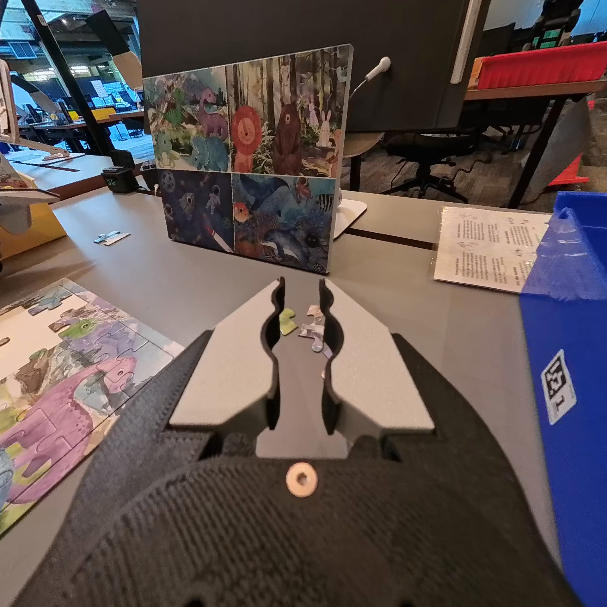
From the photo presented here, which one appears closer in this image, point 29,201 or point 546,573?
point 546,573

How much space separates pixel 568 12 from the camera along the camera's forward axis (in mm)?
1158

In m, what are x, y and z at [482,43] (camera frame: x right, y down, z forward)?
(1.565, -2.273, 2.229)

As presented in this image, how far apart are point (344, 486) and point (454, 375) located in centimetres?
19.9

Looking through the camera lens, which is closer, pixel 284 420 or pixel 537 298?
pixel 284 420

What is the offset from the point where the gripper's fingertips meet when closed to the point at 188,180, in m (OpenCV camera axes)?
(-0.170, -0.169, 0.225)

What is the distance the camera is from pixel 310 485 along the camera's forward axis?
52mm

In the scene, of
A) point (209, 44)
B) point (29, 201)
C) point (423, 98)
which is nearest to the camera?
point (423, 98)

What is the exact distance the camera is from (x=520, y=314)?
24.9cm

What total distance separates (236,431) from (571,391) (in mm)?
189

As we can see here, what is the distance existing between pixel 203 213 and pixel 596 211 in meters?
0.433

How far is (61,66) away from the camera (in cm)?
115.4

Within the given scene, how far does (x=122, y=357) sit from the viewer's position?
256mm

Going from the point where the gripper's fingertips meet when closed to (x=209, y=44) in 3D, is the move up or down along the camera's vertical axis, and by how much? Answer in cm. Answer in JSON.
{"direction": "up", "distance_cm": 32.0}

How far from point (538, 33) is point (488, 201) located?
1.003 metres

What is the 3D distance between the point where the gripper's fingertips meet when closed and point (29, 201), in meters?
0.461

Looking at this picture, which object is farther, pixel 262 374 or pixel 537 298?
pixel 537 298

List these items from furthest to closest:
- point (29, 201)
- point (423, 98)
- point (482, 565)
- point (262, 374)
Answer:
1. point (29, 201)
2. point (423, 98)
3. point (262, 374)
4. point (482, 565)

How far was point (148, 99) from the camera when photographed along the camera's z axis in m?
0.358

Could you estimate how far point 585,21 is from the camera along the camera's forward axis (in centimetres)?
350.0

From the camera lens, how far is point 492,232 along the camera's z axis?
0.365 meters

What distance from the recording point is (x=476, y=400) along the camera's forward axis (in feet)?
0.630

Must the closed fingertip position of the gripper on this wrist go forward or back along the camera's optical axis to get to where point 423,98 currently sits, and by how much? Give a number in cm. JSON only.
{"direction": "forward", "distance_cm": 9.4}

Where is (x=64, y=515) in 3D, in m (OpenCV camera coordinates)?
(-0.152, 0.135, 0.162)

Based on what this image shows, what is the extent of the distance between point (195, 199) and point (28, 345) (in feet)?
0.881

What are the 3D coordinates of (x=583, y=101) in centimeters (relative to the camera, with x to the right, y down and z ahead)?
(141.9, -102.4, 128.9)

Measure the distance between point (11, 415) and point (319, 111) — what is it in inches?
15.70
